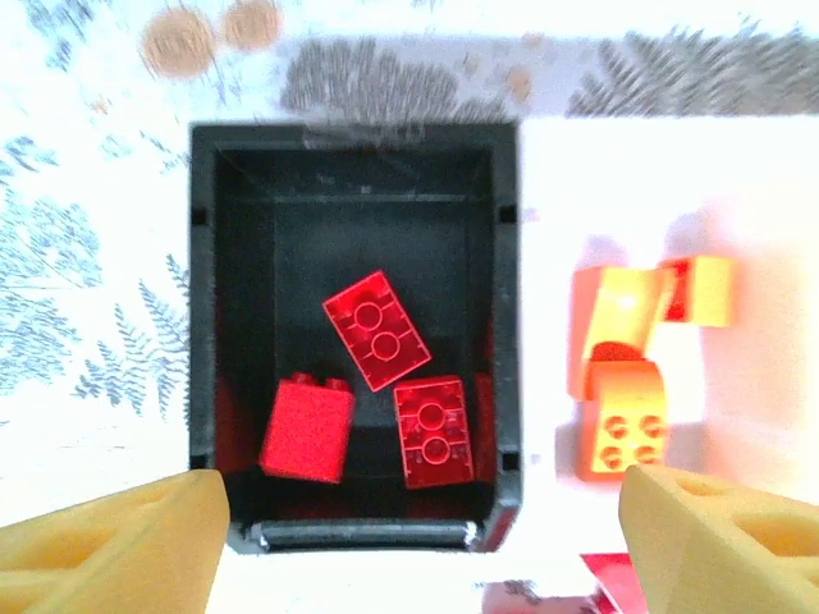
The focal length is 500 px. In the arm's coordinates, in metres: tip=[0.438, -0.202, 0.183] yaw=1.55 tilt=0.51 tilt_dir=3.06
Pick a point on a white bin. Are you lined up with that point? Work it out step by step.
White bin: pixel (754, 421)
Where the gripper would land: (411, 397)
Error right in the picture ≈ 0.150 m
Error up in the picture ≈ -0.012 m
Picture right, in the arm's axes = (cos(yaw), sin(yaw)) = (cos(1.55), sin(1.55)) = (0.021, 1.000)
Picture up, in the arm's axes = (-sin(yaw), cos(yaw)) = (-1.000, 0.021)
Move = error right × picture right + error up × picture up = 0.150 × (0.021, 1.000) + (-0.012) × (-1.000, 0.021) = (0.015, 0.150) m
Goal = tip + move = (0.438, -0.202) + (0.015, 0.150) = (0.453, -0.052) m
Distance to move = √(0.015² + 0.150²) = 0.151 m
Lined up (within 0.02 m)? 0.151 ≥ 0.02, so no
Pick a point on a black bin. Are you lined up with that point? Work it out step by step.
Black bin: pixel (230, 320)
Where the gripper would land: (411, 397)
Error right in the picture ≈ -0.071 m
Error up in the picture ≈ 0.037 m
Picture right, in the arm's axes = (cos(yaw), sin(yaw)) = (cos(1.55), sin(1.55)) = (0.021, 1.000)
Picture up, in the arm's axes = (-sin(yaw), cos(yaw)) = (-1.000, 0.021)
Move = error right × picture right + error up × picture up = -0.071 × (0.021, 1.000) + 0.037 × (-1.000, 0.021) = (-0.038, -0.070) m
Goal = tip + move = (0.438, -0.202) + (-0.038, -0.070) = (0.400, -0.272) m
Distance to move = √((-0.038)² + (-0.070)²) = 0.080 m
Lined up (within 0.02 m)? 0.080 ≥ 0.02, so no
